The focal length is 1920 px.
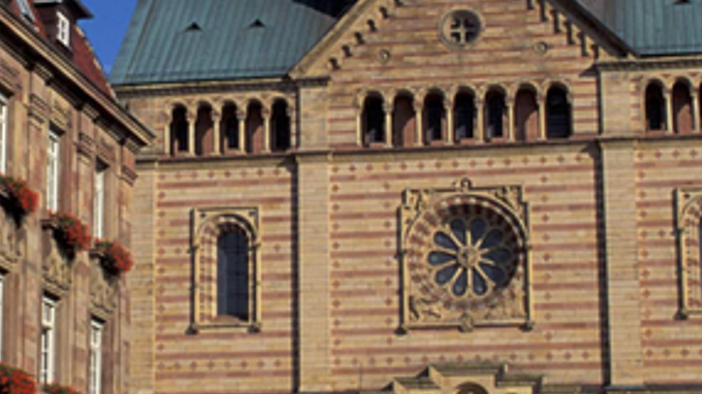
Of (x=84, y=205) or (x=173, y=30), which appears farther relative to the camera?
(x=173, y=30)

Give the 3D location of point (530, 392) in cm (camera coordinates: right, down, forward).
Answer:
(562, 614, 6052)

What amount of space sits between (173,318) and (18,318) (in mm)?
26065

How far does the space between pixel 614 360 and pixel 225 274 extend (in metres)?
13.2

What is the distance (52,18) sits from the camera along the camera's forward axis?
43.4 metres

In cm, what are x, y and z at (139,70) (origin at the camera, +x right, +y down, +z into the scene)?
(-733, -439, 6643)

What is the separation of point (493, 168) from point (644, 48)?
637 cm

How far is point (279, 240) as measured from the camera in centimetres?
6329

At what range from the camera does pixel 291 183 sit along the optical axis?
209ft

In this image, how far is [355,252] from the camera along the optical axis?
63.0m

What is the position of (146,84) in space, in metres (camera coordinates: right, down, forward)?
(-6.96, -3.82, 65.38)

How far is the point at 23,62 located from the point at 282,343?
25.4 m

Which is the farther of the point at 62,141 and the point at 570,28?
the point at 570,28

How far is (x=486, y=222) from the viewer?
62862mm

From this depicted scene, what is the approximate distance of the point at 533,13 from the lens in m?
63.7

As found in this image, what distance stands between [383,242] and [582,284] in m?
6.56

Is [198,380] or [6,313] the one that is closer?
[6,313]

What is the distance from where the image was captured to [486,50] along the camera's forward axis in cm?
6380

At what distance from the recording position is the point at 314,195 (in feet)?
208

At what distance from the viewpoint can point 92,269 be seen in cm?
4229

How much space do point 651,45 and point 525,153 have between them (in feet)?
18.3
